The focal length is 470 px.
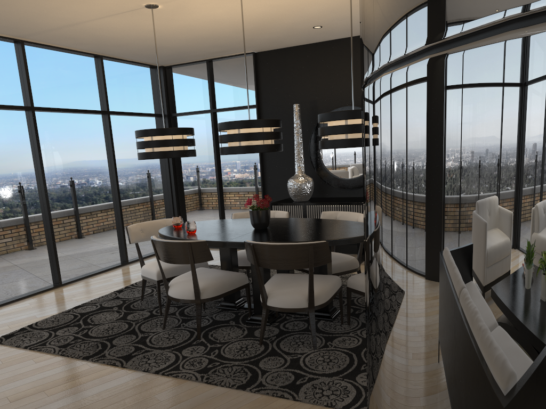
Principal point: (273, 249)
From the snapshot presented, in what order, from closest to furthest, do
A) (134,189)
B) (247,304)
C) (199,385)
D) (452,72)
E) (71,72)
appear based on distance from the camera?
1. (452,72)
2. (199,385)
3. (247,304)
4. (71,72)
5. (134,189)

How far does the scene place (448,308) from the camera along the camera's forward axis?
0.93 ft

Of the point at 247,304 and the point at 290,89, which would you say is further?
the point at 290,89

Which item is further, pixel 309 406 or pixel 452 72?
pixel 309 406

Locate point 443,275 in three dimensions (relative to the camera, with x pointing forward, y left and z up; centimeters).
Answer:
(28, -10, -2)

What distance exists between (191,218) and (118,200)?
1339 millimetres

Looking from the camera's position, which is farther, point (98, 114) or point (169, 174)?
point (169, 174)

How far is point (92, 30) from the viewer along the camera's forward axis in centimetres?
479

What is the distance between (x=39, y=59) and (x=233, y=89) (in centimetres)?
245

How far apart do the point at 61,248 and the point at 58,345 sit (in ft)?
7.14

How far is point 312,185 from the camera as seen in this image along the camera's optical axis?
19.6ft

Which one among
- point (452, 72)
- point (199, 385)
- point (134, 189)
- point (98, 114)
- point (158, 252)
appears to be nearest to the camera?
point (452, 72)

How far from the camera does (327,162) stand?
6221mm

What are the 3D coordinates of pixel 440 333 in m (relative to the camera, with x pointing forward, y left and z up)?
(0.29, -0.10, -0.05)

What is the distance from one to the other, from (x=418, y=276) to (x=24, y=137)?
5.71 m

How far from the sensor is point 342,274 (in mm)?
4199

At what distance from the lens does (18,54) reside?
5029mm

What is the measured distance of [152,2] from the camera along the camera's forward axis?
406 centimetres

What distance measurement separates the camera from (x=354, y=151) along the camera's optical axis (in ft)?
19.8

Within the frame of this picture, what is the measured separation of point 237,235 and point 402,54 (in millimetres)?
3575

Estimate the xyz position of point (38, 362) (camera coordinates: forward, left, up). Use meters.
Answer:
(3.47, 1.73, -0.84)

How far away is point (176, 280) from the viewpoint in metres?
3.92

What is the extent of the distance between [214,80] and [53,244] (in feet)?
10.4
